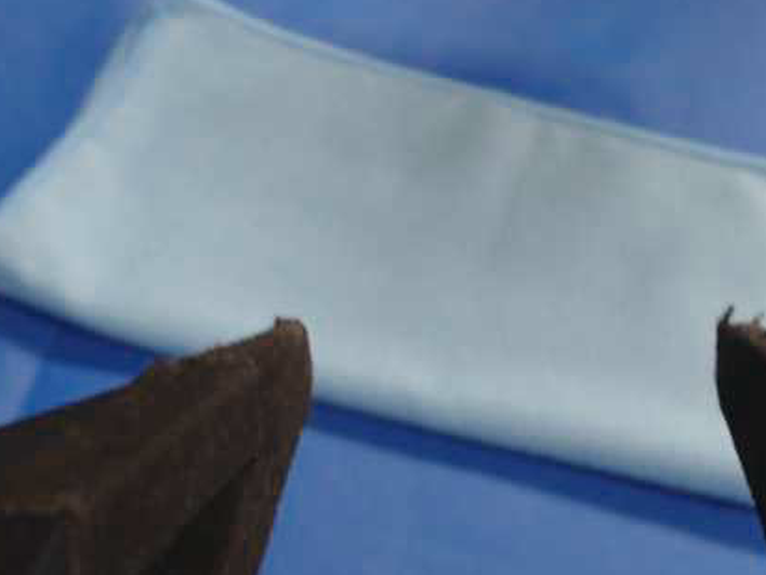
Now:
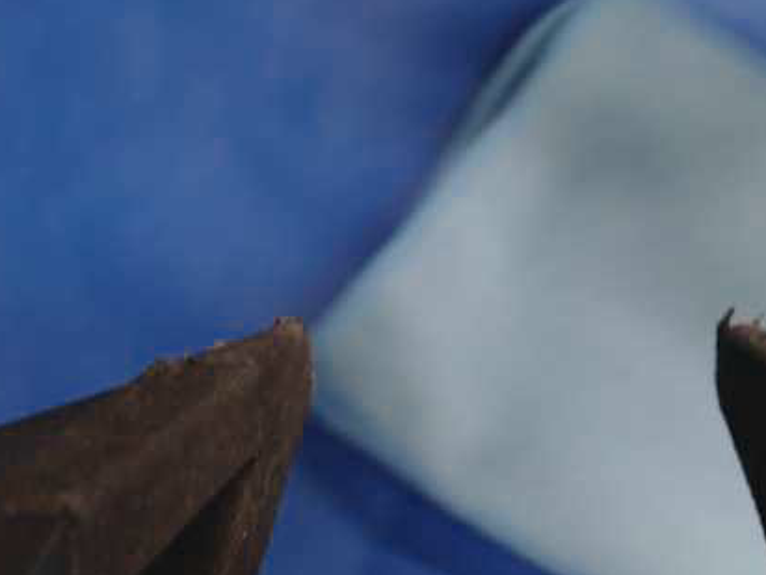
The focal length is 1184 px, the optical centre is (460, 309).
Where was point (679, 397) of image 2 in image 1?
[259, 230]
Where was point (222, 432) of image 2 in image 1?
on the gripper
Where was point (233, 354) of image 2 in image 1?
on the gripper
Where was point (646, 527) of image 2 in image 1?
[241, 306]
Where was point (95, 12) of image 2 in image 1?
out of view
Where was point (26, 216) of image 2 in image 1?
out of view
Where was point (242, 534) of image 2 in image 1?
on the gripper
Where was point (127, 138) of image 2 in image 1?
out of view
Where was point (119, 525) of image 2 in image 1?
on the gripper
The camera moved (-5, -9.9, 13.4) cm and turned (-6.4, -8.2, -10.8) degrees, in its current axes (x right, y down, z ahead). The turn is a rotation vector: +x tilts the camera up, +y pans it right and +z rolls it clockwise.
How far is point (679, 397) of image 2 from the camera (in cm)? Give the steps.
Same point in image 1: (259, 230)
Lens distortion: small
Without the rotation = (259, 230) rotated by (6.4, 8.2, 10.8) degrees = (459, 77)
Parallax in y = 77 - 397 = -320 px
Pixels from centre = 77 - 309 = -232 px
Depth = (focal length · move down - pixels from centre · move ahead) / parallax = (1184 · (-9.9) - (-232) · 13.4) / (-320) = (-11721.6 - (-3108.8)) / (-320) = -8612.8 / (-320) = 26.9 cm
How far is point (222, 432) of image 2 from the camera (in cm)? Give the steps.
Same point in image 1: it moves with the camera, so can't triangulate
Depth by eye ≈ 11.4 cm
